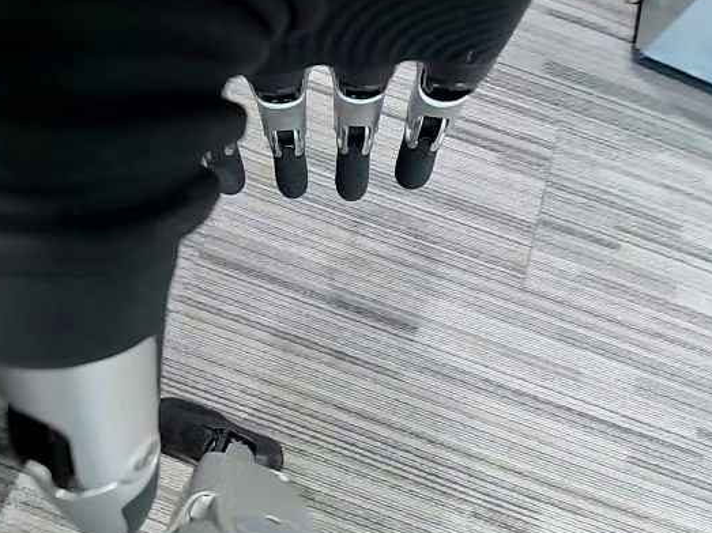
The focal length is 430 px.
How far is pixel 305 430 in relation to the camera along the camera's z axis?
53.9 centimetres

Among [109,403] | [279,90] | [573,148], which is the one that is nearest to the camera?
[109,403]

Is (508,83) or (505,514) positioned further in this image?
(508,83)

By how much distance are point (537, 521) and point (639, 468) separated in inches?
6.18

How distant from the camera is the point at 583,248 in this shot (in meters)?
0.671

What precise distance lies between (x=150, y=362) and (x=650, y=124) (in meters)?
0.898

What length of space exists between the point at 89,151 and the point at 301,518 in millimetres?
268

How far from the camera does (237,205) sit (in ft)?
2.010

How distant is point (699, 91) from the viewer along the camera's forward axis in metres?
0.801

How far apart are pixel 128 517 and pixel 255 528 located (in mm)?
145

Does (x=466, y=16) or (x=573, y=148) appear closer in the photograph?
(x=466, y=16)

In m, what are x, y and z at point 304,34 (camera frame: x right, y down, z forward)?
(-0.009, -0.040, 0.076)

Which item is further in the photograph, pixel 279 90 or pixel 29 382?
pixel 279 90

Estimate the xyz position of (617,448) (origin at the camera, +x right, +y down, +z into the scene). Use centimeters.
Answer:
(34.2, 24.0, 58.6)

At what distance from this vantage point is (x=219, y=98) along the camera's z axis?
2.42 inches

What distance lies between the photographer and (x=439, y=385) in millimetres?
580

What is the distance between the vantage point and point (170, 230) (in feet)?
0.196

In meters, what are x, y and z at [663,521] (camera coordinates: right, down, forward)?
(0.391, 0.327, 0.565)

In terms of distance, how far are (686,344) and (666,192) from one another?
24.0 cm

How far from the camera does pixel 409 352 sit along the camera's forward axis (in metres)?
0.587

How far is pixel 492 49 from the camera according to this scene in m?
0.092

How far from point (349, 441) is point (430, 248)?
0.962 feet

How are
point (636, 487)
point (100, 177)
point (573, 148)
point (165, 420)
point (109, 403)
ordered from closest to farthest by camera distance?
point (100, 177)
point (109, 403)
point (165, 420)
point (636, 487)
point (573, 148)
